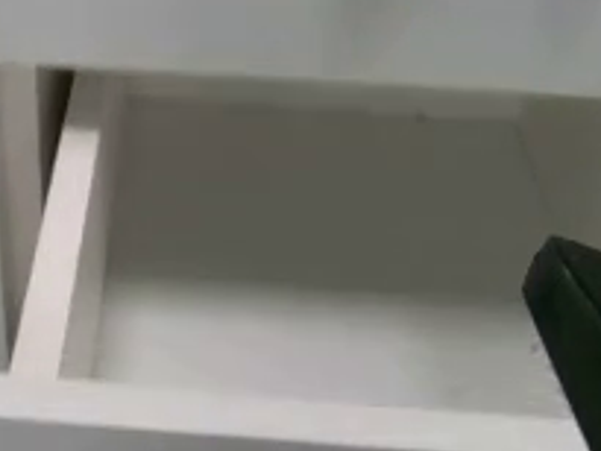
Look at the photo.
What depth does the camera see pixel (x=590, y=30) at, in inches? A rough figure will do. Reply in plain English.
The camera is separated from pixel (x=590, y=30) by 17 inches.

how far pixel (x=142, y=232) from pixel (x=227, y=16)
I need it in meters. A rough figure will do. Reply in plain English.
Taking depth into account, pixel (x=142, y=232) and pixel (x=227, y=16) are 0.21 meters apart.

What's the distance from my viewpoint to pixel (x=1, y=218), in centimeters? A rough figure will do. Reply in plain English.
Pixel (x=1, y=218) sits 46 centimeters from the camera.

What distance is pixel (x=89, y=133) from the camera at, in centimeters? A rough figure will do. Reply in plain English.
Relative to the camera, pixel (x=89, y=133) sits at a depth of 44 centimeters.

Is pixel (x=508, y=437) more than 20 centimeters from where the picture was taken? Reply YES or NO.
YES

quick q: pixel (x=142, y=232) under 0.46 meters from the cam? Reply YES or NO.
NO

